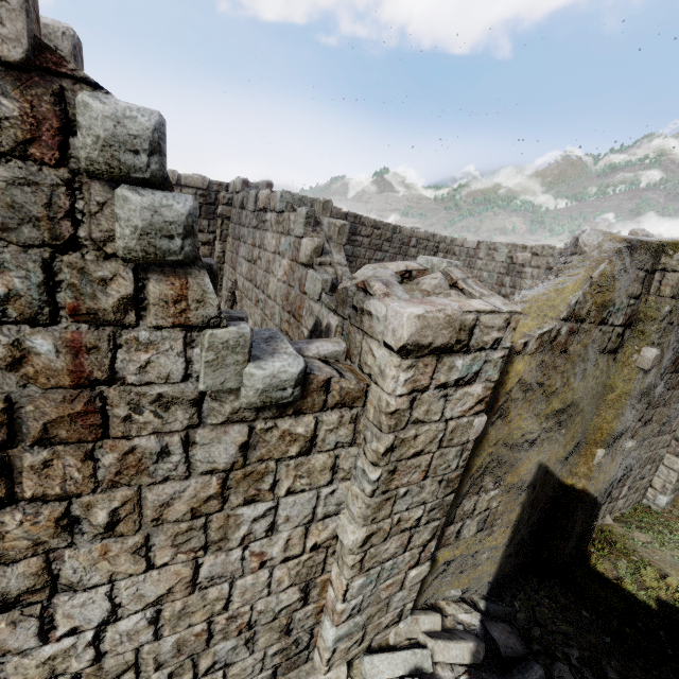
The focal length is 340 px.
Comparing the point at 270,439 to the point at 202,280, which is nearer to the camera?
the point at 202,280

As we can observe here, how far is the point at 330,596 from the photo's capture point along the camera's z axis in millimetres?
3797

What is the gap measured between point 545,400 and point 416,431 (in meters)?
2.47

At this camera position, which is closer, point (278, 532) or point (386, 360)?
point (386, 360)

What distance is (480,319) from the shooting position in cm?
292

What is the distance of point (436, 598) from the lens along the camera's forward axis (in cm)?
512

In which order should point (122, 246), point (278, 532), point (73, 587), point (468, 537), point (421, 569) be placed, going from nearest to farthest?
point (122, 246) < point (73, 587) < point (278, 532) < point (421, 569) < point (468, 537)

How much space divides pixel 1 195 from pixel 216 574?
3.14 m

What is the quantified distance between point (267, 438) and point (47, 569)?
5.46 feet

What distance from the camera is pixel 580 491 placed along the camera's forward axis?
5.89 meters

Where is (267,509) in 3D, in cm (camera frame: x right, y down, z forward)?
(-64, 151, 301)

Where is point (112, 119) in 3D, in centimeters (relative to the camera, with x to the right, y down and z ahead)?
(-111, -108, 167)

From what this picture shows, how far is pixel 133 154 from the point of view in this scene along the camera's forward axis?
5.74 feet

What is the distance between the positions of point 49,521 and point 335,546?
2.56 m

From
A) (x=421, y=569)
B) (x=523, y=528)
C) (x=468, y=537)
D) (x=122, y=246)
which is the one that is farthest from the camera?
(x=523, y=528)

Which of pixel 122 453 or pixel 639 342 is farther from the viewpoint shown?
pixel 639 342

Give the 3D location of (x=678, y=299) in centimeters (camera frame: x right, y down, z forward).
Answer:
(494, -58, 495)

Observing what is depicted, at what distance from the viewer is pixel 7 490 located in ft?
6.77

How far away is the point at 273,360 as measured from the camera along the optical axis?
8.36ft

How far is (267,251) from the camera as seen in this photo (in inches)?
282

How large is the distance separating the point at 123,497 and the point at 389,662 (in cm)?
398

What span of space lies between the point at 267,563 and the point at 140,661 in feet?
4.14

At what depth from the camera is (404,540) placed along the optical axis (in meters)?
3.77
